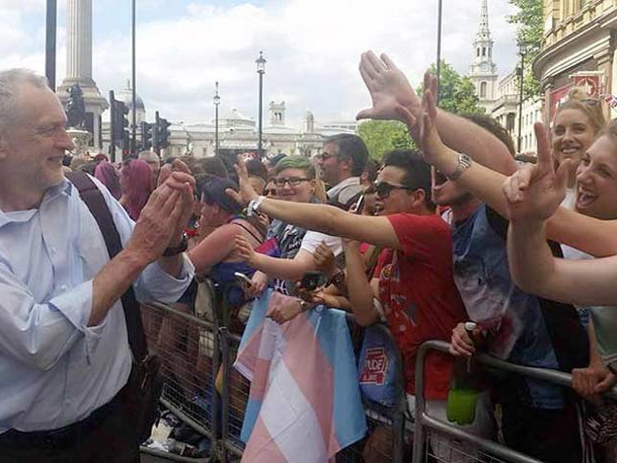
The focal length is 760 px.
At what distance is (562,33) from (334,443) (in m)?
39.5

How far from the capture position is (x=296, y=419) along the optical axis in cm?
351

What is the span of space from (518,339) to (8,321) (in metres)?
1.75

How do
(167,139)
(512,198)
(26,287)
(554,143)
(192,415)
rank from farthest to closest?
1. (167,139)
2. (192,415)
3. (554,143)
4. (26,287)
5. (512,198)

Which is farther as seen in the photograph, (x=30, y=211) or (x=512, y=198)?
(x=30, y=211)

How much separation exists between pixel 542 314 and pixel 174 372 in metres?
3.29

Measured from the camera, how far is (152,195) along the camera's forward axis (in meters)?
2.55

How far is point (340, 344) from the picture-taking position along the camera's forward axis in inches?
140

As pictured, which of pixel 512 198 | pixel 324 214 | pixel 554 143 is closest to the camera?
pixel 512 198

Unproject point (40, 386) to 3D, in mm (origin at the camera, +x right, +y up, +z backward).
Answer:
(-882, -511, -2501)

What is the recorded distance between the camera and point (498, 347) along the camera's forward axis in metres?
2.82

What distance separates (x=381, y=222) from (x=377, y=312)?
0.54 metres

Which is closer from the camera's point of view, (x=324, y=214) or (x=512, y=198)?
(x=512, y=198)

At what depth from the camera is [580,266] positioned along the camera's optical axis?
2236 millimetres

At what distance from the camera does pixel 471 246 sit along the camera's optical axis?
2.89 m

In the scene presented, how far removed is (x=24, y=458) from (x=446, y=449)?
5.21 ft

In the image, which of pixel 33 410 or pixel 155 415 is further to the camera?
pixel 155 415

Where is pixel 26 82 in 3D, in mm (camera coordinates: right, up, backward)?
(-947, 502, -2555)

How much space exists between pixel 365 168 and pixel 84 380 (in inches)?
158

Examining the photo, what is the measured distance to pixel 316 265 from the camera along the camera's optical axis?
3650 millimetres

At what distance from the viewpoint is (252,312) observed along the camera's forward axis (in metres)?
4.13

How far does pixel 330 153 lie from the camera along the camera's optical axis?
627 cm

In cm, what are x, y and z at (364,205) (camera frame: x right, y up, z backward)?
(30, 14, -412)
